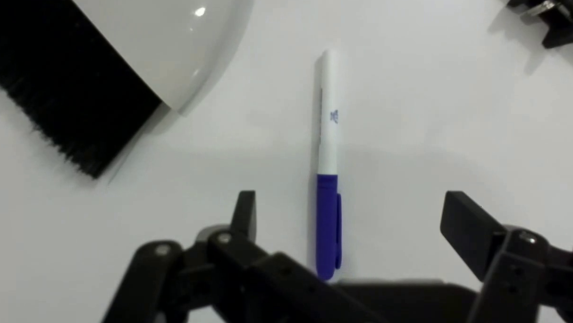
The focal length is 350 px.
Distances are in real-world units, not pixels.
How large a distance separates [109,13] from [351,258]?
0.190 metres

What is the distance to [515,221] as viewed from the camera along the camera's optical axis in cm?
22.2

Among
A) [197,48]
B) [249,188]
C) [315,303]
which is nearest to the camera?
[315,303]

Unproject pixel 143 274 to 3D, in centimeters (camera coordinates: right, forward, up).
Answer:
(-4.0, 9.5, -3.1)

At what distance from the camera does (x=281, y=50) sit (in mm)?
208

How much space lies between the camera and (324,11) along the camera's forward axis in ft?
0.686

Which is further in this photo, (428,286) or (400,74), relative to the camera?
(400,74)

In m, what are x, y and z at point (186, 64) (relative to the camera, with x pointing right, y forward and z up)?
(-0.054, 0.185, 0.052)

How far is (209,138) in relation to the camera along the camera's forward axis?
205 millimetres

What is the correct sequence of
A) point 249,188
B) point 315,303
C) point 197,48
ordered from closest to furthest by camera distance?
point 315,303 → point 197,48 → point 249,188

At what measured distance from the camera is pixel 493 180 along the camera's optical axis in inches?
8.67

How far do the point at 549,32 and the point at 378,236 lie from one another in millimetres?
166

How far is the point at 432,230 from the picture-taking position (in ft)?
0.714

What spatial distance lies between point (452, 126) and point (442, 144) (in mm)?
13

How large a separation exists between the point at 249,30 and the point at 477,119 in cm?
15.1

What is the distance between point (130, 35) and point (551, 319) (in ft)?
0.999

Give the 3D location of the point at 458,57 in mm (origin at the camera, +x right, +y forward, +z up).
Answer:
(106, 216, 64)

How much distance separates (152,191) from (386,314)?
160mm

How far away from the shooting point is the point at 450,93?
0.710ft

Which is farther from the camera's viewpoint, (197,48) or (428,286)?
(197,48)

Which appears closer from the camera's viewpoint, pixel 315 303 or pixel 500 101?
pixel 315 303

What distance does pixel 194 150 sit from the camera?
0.672 feet

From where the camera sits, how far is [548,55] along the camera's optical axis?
0.725 ft
